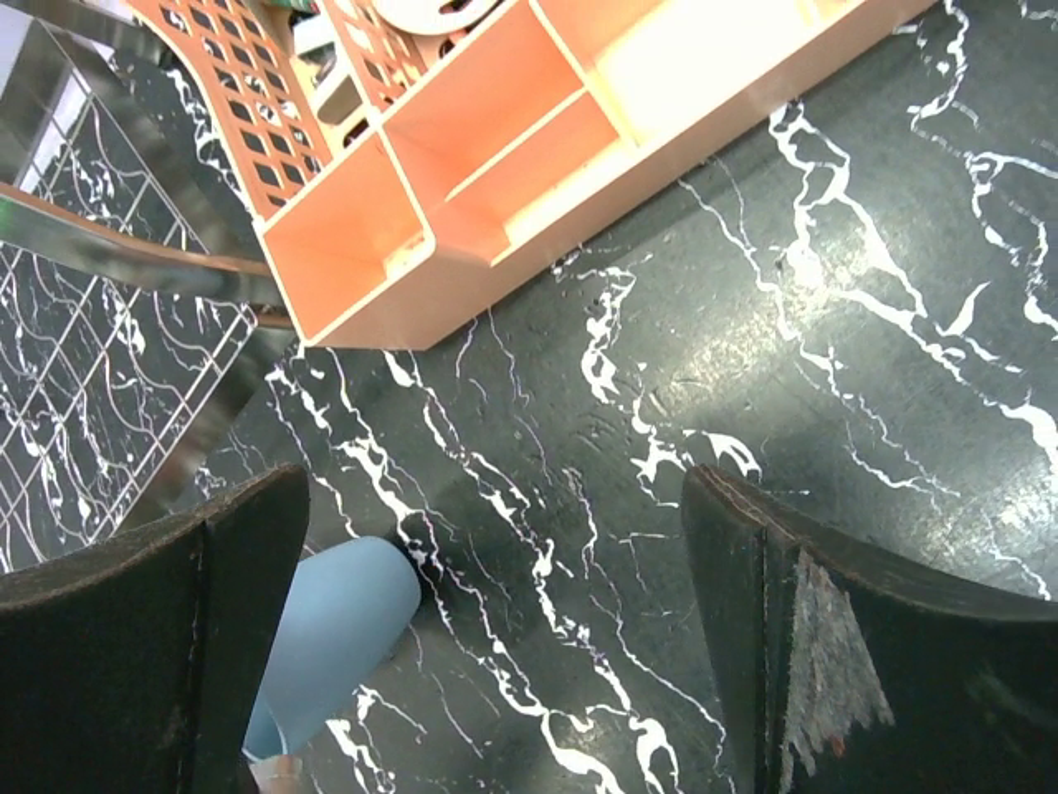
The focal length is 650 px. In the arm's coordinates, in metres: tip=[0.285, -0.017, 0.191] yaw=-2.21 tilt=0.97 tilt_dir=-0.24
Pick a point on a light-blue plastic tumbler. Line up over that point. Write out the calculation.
Light-blue plastic tumbler: at (354, 594)
Going straight down, the gripper lands at: (690, 432)
Gap right in the picture ≈ -0.152 m
Gap up in the picture ≈ -0.083 m
Picture right, in the arm's axes = (cos(yaw), sin(yaw)) = (cos(-2.21), sin(-2.21)) = (-0.597, -0.803)
Picture up, in the arm's axes = (-sin(yaw), cos(yaw)) = (0.803, -0.597)
Move = gap right × picture right + gap up × picture up = -0.152 × (-0.597, -0.803) + (-0.083) × (0.803, -0.597) = (0.024, 0.172) m
Goal = tip + move = (0.285, -0.017) + (0.024, 0.172) = (0.309, 0.155) m
Distance to move = √(0.024² + 0.172²) = 0.174 m
Lined up already (within 0.02 m)? 0.174 ≥ 0.02, so no
